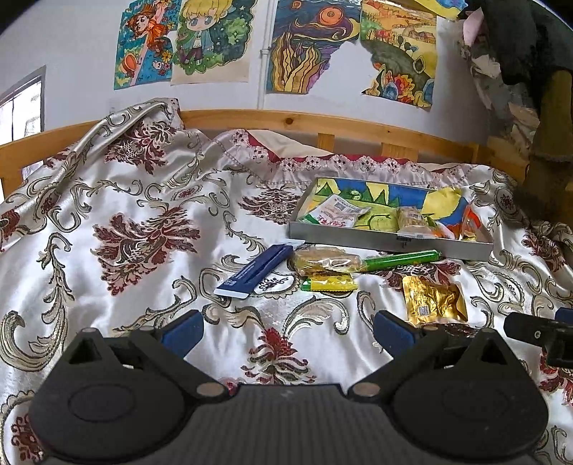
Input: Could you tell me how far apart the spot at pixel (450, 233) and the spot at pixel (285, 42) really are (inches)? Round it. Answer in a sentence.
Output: The Euclidean distance from the spot at pixel (450, 233) to the spot at pixel (285, 42) measures 27 in.
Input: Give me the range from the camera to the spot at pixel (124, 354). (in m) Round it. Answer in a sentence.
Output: In this image, the depth of the spot at pixel (124, 354) is roughly 0.08 m.
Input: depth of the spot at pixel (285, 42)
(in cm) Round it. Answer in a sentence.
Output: Measured from the camera, the spot at pixel (285, 42) is 62 cm away.
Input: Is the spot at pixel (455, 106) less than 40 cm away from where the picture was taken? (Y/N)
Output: N
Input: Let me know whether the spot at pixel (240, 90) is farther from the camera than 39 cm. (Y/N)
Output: Y
